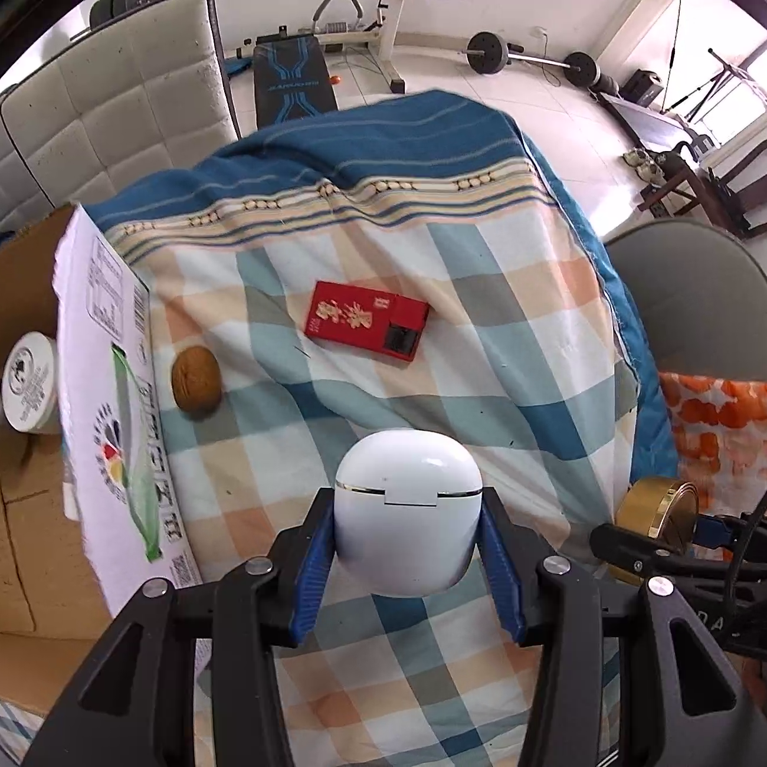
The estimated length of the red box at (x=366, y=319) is 71 millimetres.
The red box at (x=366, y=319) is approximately 37 millimetres in width.
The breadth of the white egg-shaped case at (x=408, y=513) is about 42 millimetres.
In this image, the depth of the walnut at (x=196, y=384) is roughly 190 millimetres.
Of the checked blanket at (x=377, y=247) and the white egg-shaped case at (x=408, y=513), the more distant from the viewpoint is the checked blanket.
